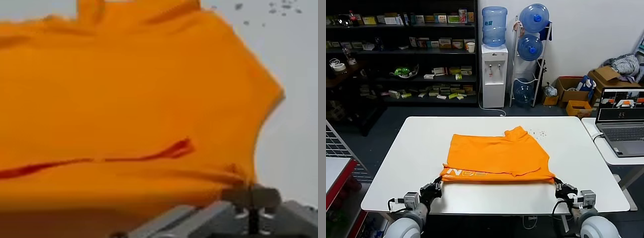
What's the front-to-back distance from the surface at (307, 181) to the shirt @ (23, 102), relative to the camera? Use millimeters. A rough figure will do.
120

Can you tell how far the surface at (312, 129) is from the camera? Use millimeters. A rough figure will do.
318

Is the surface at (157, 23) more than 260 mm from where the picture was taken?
Yes

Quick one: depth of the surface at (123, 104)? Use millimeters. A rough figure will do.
377

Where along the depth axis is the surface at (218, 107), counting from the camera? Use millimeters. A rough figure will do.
353

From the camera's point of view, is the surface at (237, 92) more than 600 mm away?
No

